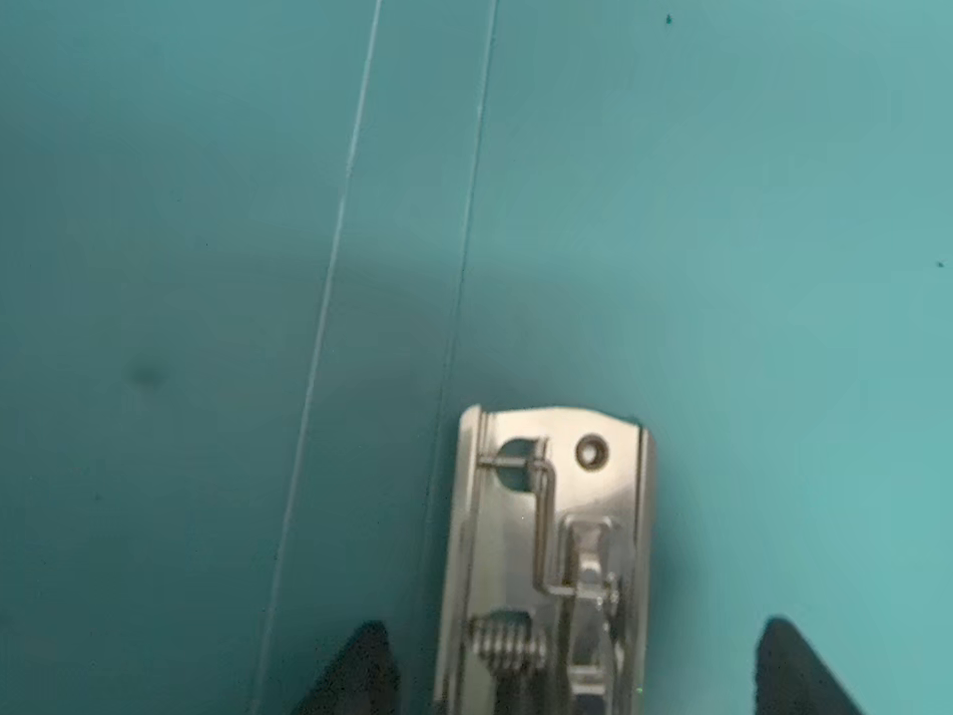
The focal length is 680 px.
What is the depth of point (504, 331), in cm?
11.4
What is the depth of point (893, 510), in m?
0.128
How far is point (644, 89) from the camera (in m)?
0.134
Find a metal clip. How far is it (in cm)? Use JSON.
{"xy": [546, 582], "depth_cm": 10.2}
